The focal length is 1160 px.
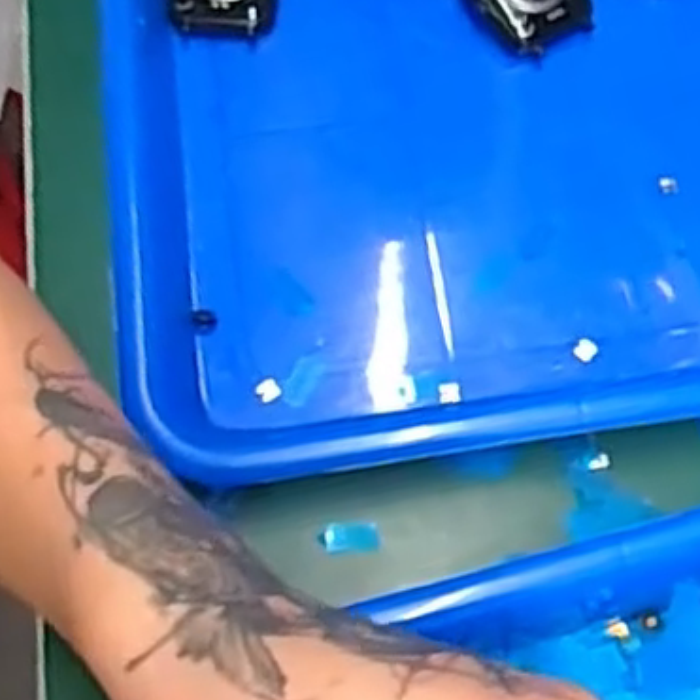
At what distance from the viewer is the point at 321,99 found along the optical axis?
1.282 feet

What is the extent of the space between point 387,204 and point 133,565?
17.0cm

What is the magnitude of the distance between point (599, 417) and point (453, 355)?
0.052 meters

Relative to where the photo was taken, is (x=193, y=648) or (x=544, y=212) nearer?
(x=193, y=648)

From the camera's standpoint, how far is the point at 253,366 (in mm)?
357

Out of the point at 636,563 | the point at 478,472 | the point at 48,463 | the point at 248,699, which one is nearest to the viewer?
the point at 248,699

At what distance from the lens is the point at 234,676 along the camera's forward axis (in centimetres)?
22.7

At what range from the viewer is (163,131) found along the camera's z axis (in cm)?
39.0

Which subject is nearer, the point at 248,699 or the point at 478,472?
the point at 248,699

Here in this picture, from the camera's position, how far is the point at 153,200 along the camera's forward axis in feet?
1.246

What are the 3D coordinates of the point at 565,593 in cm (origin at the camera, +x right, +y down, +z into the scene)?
(5.8, 6.5, 31.4)

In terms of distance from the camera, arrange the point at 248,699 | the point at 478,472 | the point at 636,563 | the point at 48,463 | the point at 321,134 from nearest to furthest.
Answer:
the point at 248,699
the point at 48,463
the point at 636,563
the point at 478,472
the point at 321,134

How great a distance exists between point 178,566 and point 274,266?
14.2cm

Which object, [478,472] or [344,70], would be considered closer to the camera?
[478,472]

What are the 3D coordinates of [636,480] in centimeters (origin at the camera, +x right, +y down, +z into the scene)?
(8.6, 3.9, 34.8)

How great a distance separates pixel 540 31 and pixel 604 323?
10.8 cm

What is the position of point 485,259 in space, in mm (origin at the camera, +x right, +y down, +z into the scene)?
(43, -29, 366)

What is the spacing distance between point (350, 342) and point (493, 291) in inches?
1.88

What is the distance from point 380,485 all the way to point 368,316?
53mm

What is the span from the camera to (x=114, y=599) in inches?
9.54

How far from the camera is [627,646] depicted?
0.319 m

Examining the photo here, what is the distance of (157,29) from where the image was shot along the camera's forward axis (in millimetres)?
400

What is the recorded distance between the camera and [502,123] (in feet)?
1.271
